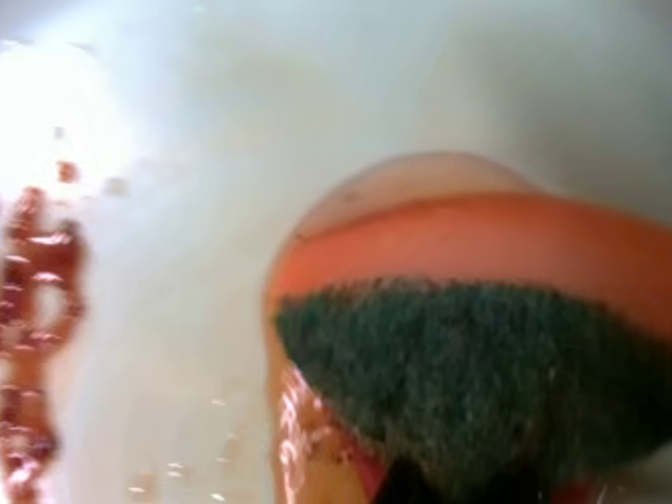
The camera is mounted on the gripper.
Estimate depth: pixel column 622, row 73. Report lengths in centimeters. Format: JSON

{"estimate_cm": 8.7}

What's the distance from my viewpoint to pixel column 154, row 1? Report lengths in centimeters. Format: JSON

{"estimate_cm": 9.3}

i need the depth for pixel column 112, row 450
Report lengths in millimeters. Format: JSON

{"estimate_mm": 105}

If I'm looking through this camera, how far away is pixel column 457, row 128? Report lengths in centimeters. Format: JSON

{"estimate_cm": 9.1}

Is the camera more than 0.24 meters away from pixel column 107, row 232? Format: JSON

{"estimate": false}

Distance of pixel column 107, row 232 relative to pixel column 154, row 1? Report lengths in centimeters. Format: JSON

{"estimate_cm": 3.3}

